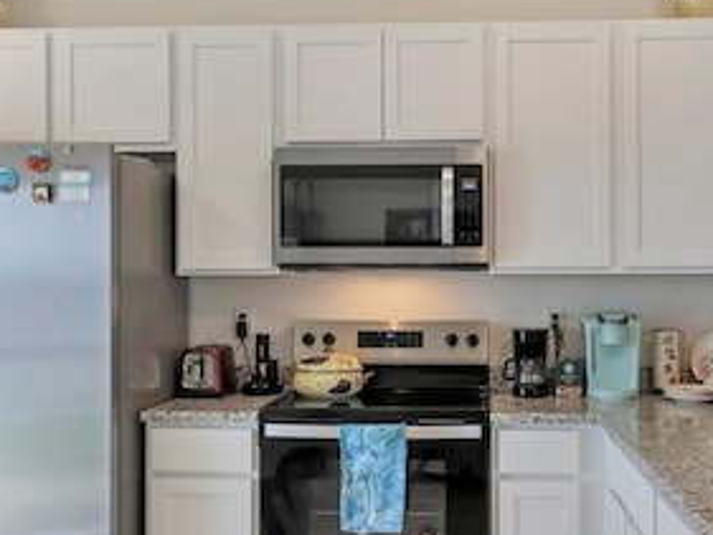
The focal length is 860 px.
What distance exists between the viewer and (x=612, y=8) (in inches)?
129

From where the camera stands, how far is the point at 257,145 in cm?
314

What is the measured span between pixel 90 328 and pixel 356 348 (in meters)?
1.01

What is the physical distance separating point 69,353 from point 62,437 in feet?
0.87

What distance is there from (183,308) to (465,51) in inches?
57.2

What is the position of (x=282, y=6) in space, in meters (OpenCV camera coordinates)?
(-0.28, -1.03, 3.47)

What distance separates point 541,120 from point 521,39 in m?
0.29

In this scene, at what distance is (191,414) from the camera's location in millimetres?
2888

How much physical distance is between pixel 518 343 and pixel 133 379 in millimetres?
1382

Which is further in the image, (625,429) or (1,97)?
(1,97)

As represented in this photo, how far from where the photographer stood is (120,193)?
9.22 feet

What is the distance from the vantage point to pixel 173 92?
3186mm

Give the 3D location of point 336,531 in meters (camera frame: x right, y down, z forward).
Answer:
(-0.06, 0.86, 2.79)

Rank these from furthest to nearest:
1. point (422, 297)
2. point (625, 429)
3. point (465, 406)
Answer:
1. point (422, 297)
2. point (465, 406)
3. point (625, 429)

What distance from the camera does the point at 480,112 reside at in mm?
3029

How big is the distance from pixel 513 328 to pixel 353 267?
0.72 meters

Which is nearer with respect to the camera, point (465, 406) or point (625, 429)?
point (625, 429)

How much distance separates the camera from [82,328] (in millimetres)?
2759

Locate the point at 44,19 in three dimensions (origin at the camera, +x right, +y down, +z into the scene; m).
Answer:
(-1.23, -0.98, 3.59)

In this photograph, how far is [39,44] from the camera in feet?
10.7

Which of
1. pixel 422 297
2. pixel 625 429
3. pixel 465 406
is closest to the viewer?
pixel 625 429

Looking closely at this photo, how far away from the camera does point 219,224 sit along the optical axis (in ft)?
10.4

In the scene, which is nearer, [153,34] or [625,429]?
[625,429]
